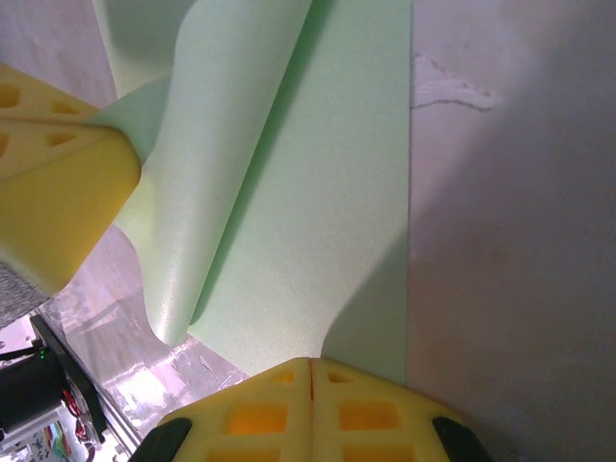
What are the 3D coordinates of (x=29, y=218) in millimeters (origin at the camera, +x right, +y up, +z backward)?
(-56, 3, -76)

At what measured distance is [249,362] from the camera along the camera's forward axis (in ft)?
0.379

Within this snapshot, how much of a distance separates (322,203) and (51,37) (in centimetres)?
14.9

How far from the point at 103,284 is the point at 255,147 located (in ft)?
0.554

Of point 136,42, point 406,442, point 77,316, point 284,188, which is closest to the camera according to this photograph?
point 406,442

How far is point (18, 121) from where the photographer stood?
0.082m

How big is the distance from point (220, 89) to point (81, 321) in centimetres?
29.1

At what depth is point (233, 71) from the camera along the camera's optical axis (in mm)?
66

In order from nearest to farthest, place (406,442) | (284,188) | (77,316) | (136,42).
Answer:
(406,442), (284,188), (136,42), (77,316)

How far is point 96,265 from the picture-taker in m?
0.206

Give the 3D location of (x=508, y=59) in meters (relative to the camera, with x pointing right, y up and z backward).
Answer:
(0.024, 0.021, -0.046)

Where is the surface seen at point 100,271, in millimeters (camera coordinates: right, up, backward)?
(-114, -20, -206)

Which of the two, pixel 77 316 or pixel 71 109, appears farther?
pixel 77 316

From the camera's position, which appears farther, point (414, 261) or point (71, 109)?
point (71, 109)

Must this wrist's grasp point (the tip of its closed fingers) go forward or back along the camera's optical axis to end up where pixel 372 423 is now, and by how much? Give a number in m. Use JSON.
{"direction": "back", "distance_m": 0.022}

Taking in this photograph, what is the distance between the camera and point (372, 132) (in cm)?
6.2

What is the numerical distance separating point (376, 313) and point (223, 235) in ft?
0.163

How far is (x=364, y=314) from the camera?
7.6 centimetres

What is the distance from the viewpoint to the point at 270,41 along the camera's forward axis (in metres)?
0.063

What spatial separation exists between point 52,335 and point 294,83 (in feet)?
1.572

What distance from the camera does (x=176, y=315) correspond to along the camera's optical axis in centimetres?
12.3

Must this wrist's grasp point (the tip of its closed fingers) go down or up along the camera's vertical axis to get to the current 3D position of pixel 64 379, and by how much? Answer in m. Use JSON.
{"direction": "down", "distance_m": 0.116}

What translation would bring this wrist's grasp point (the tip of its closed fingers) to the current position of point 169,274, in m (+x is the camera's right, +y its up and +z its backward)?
(-0.041, 0.024, -0.017)

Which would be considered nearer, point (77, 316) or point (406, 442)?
point (406, 442)

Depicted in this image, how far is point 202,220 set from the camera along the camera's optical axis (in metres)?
0.093

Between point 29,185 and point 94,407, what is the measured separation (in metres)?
0.354

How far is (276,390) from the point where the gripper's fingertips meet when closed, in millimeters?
22
